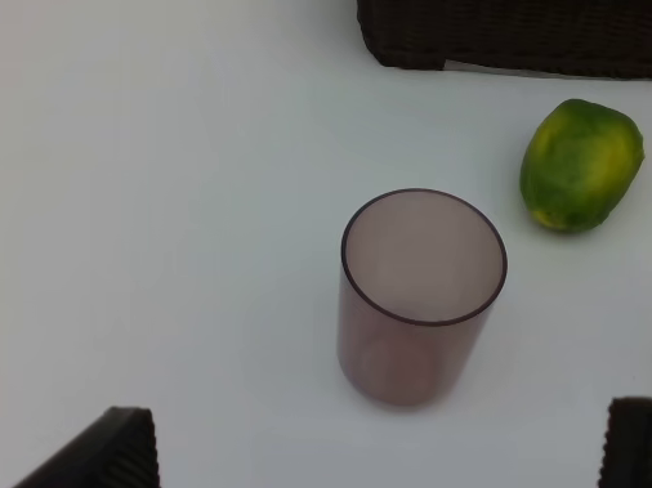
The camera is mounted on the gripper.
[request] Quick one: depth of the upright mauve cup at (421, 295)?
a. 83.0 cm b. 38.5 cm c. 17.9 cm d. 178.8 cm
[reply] b
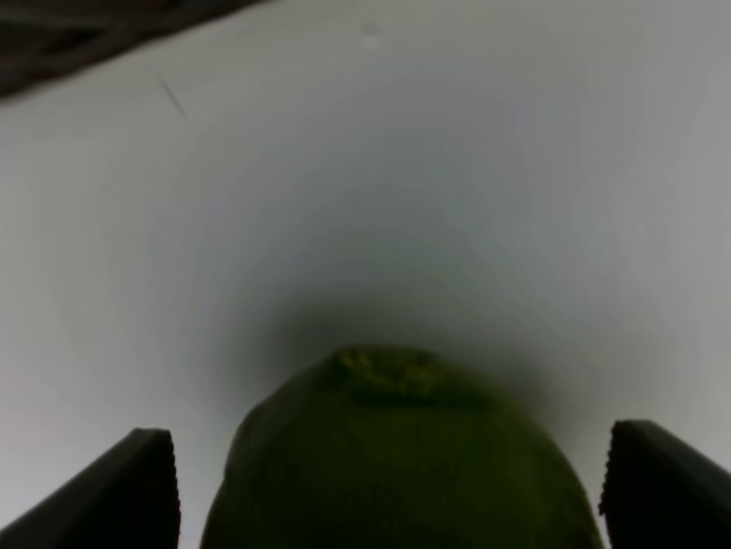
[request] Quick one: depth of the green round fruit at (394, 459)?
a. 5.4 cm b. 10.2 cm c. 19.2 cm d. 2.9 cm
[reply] b
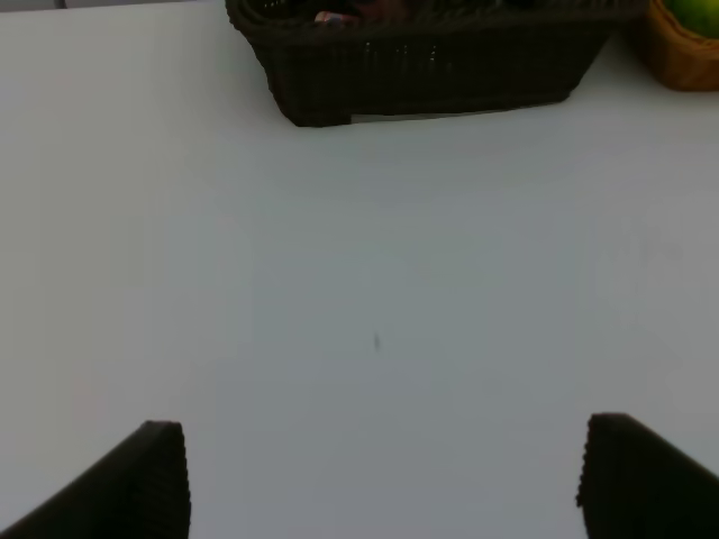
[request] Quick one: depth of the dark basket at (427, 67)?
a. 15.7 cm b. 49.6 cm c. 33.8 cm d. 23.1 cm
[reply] b
